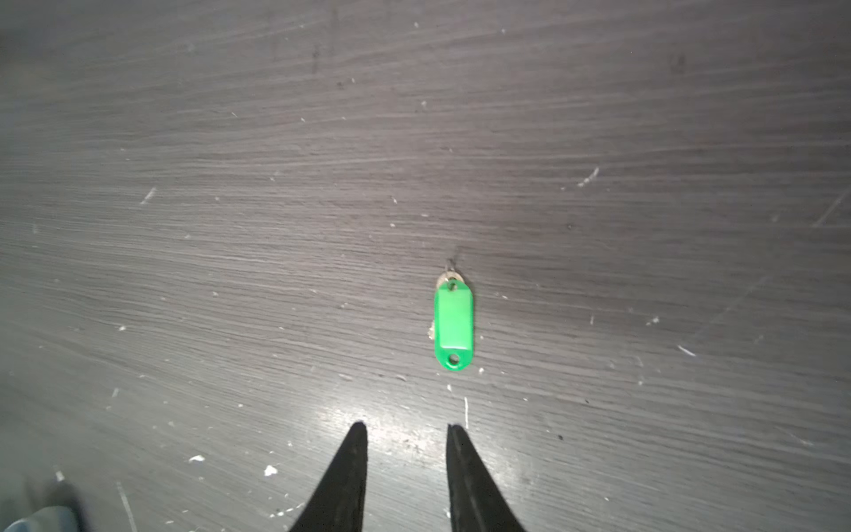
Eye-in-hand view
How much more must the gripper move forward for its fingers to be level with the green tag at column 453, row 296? Roughly 8.5 centimeters
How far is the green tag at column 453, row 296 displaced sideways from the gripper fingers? 2.9 centimeters right
